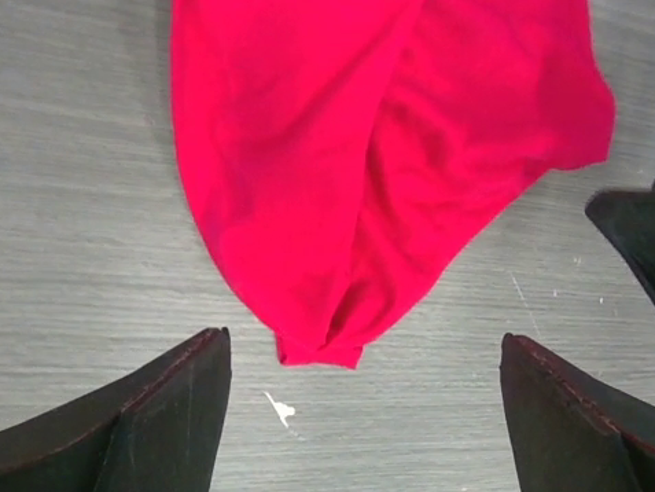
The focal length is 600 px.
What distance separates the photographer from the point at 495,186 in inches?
11.39

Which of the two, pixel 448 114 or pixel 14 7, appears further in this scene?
pixel 448 114

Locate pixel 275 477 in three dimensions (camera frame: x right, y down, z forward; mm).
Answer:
(-27, 123, 313)

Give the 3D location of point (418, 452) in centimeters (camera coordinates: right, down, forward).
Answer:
(5.2, 11.9, 33.3)

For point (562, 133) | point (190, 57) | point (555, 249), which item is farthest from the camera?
point (555, 249)

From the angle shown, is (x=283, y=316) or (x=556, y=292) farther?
(x=556, y=292)

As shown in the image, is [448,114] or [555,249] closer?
[448,114]

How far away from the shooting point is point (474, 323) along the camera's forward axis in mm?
323

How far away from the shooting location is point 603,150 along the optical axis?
0.297 metres

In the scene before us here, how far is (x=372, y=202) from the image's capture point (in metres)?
0.277

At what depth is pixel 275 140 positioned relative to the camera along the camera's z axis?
246 mm

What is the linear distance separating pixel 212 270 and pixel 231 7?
114mm

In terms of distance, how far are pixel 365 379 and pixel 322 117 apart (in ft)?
0.474

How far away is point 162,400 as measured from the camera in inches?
4.00

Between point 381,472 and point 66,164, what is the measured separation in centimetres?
22.5

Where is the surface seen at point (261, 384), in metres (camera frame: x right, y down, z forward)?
(-0.032, 0.069, 0.298)

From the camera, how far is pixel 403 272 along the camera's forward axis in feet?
0.938

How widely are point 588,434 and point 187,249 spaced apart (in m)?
0.217

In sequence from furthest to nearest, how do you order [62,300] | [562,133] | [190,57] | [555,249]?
1. [555,249]
2. [562,133]
3. [62,300]
4. [190,57]

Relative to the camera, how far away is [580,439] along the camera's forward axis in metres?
0.087

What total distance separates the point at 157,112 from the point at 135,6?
0.041 m

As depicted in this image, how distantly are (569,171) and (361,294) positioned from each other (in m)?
0.137

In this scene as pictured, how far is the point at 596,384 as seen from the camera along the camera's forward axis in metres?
0.100
